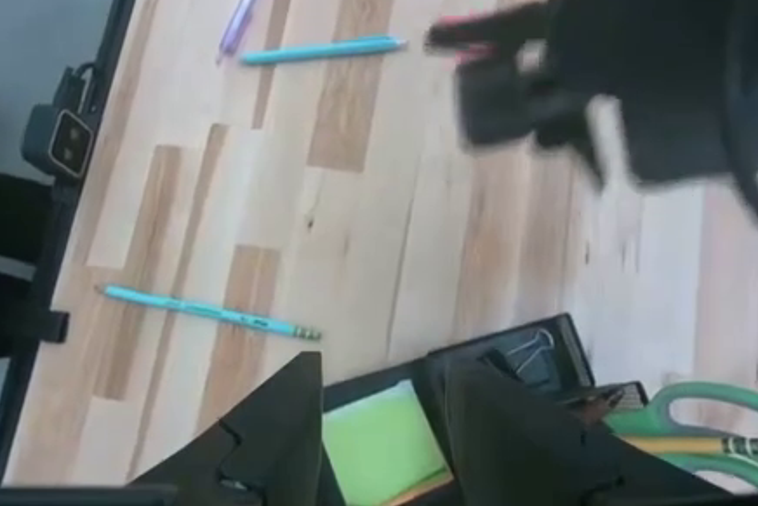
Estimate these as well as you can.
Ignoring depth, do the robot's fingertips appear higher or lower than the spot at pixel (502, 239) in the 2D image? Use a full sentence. The robot's fingertips are lower in the 2D image.
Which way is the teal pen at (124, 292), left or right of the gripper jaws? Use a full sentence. The lateral correction needed for the teal pen at (124, 292) is to the left.
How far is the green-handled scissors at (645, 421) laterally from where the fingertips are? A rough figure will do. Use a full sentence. To be in line with the green-handled scissors at (645, 421), the fingertips should slide 16 cm right.
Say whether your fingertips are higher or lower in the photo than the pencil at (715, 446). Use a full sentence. The fingertips are higher in the photo.
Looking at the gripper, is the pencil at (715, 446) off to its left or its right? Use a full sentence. To line up with the pencil at (715, 446), the gripper must shift right.
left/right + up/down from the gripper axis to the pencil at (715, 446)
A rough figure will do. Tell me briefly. Move the gripper 17 cm right and 12 cm down.
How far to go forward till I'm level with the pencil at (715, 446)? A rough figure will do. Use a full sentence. The along-axis distance from the fingertips to the pencil at (715, 446) works out to 13 cm.
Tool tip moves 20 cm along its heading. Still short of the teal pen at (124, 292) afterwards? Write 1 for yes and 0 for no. 1
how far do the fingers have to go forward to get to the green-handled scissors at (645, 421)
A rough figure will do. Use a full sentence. In the gripper's forward direction, the gap from the tips to the green-handled scissors at (645, 421) measures 16 cm.
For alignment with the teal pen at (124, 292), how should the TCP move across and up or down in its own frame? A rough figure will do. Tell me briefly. Shift 18 cm left and 12 cm down.
